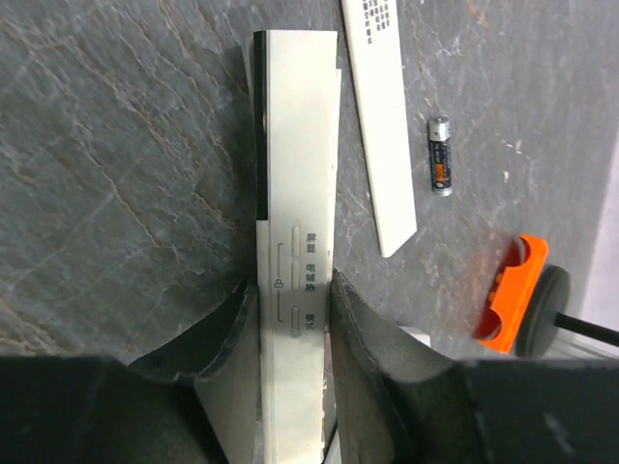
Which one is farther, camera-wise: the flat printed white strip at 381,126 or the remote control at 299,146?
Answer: It's the flat printed white strip.
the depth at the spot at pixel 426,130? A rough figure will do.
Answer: I'd say 8 in.
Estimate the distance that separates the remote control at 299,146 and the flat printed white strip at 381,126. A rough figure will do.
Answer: approx 3 in
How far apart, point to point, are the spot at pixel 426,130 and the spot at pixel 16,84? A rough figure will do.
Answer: That's roughly 7 in.
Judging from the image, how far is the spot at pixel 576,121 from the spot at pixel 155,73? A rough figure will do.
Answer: About 17 in.
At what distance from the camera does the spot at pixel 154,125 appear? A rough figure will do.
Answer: Its depth is about 4 in.
